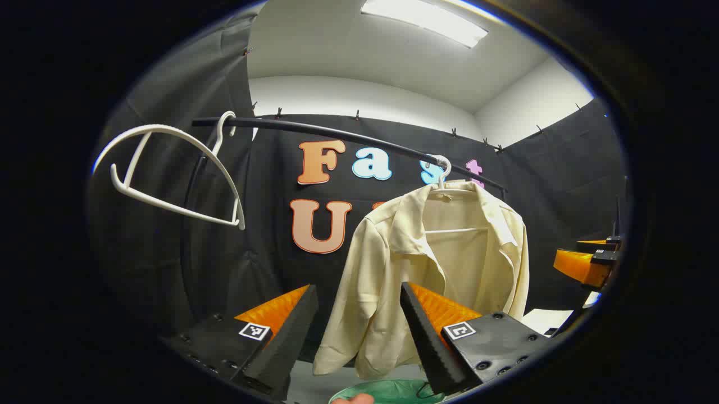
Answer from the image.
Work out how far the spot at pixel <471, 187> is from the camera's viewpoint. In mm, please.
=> 365 millimetres.
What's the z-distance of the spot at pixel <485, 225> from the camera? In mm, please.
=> 354 millimetres.
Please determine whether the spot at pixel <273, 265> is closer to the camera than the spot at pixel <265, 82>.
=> Yes.
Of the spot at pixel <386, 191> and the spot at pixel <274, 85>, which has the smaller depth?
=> The spot at pixel <386, 191>.
